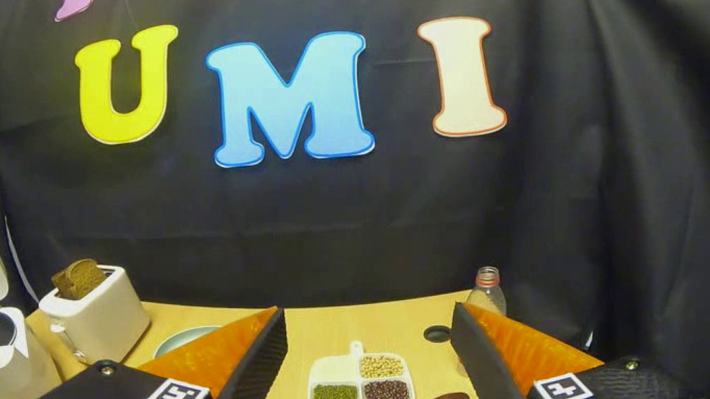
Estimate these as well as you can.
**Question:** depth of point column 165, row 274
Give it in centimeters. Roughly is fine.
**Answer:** 73 cm

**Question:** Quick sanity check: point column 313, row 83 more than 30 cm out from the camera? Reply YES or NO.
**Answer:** YES

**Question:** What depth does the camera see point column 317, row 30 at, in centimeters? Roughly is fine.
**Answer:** 64 cm

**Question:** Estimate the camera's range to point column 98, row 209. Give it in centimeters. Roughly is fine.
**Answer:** 68 cm

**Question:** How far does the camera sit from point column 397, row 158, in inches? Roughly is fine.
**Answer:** 28 in

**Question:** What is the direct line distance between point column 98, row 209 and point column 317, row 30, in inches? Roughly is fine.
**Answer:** 29 in

